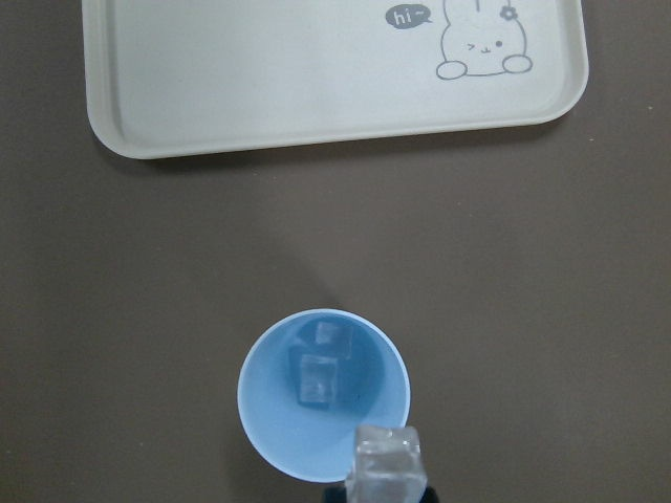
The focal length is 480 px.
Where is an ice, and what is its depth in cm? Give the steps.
Pixel: (388, 474)
Opposite edges: (354, 464), (421, 464)
Size in the image = 421 − 354 = 67 px
Actual size ≈ 2.1 cm
Distance = focal length × actual size ÷ size in the image = 480 × 2.1 ÷ 67 = 15.0 cm
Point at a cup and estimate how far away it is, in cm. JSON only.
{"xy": [325, 374], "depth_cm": 29.5}
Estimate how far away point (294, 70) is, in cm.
30.6
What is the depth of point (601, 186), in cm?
29.9
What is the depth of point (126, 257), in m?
0.304
